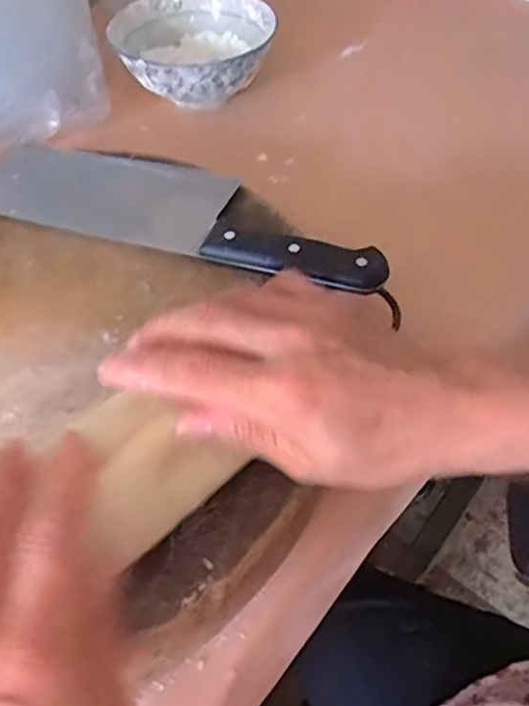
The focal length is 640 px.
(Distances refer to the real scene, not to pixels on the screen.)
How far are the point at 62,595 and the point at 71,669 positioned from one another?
0.071 feet

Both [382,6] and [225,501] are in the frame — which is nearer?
[225,501]

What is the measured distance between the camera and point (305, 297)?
284 millimetres

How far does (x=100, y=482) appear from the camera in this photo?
10.26 inches

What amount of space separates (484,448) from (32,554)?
17.0cm

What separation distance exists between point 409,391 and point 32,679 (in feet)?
0.515

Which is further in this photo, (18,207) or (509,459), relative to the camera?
(18,207)

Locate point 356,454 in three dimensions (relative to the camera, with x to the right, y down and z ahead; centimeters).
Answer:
(3.6, 3.9, 25.3)

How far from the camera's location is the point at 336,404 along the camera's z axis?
0.250m

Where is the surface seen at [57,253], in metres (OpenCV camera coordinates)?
(-0.129, -0.063, 0.407)

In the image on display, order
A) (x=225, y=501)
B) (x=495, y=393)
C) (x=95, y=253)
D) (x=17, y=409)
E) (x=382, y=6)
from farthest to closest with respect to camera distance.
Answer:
(x=382, y=6), (x=95, y=253), (x=17, y=409), (x=225, y=501), (x=495, y=393)

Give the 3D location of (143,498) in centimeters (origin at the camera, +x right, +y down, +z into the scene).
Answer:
(-4.7, 5.7, 26.6)

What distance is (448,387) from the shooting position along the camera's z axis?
260 mm

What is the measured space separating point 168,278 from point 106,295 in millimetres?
37

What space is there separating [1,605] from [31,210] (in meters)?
0.289

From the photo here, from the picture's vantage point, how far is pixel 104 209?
428 mm

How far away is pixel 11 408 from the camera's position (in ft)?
1.120

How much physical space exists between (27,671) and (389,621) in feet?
1.320

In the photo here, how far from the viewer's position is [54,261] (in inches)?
15.89

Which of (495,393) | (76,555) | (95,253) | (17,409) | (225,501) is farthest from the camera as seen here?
(95,253)

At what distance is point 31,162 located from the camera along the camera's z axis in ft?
1.516

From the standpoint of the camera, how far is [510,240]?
0.996 metres

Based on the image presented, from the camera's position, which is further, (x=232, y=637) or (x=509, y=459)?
(x=232, y=637)
